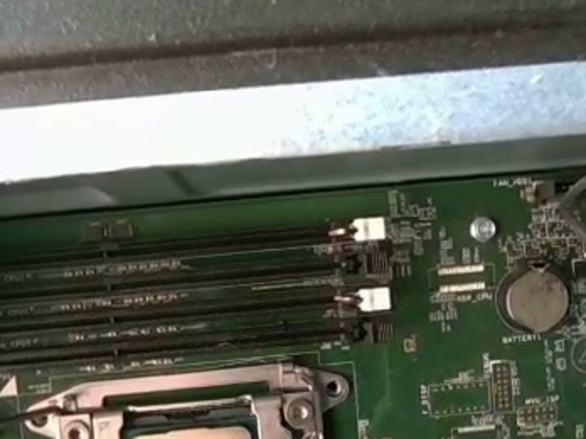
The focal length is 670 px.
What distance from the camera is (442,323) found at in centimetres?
21.4

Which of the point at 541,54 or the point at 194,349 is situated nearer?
the point at 541,54

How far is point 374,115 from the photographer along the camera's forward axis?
2.51 inches

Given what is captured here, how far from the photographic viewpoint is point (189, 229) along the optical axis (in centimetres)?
20.8

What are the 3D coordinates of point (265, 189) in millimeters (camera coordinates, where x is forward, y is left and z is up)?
(203, 8, 9)

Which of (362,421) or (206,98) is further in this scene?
(362,421)

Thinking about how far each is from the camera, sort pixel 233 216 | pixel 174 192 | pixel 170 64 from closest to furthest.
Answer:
pixel 170 64 < pixel 174 192 < pixel 233 216

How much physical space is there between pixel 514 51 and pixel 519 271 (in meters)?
0.16

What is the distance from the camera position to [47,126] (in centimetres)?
6.1

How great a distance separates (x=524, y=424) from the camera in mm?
214

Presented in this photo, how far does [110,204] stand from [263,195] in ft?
0.16

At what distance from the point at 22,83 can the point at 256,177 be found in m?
0.12

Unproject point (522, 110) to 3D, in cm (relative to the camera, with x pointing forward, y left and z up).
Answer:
(6.5, -2.2, 1.0)

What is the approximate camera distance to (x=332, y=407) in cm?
21.0

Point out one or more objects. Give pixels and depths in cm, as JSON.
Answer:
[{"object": "case wall", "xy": [239, 44], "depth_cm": 6.2}, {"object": "cpu cover", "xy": [184, 407], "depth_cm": 20.4}, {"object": "coin battery", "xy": [532, 298], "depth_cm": 21.1}]

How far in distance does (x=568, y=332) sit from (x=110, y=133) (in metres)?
0.19

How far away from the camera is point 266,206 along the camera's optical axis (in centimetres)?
21.1

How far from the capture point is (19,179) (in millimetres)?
61
